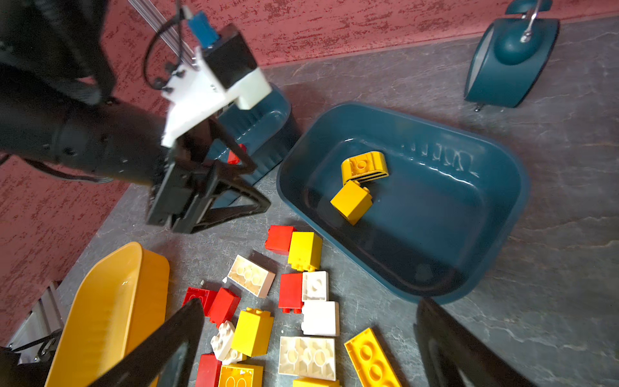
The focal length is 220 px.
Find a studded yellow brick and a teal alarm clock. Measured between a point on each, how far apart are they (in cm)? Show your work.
Studded yellow brick: pixel (351, 202), depth ≈ 27.2 cm
Teal alarm clock: pixel (516, 43), depth ≈ 21.2 cm
Difference across the image ≈ 21.1 cm
Depth difference = 27.2 − 21.2 = 6.0 cm
Distance = √(difference across the image² + depth difference²) = √(21.1² + 6.0²) = 21.9 cm
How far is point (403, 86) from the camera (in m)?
0.36
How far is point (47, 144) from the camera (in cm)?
13.2
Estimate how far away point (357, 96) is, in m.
0.40
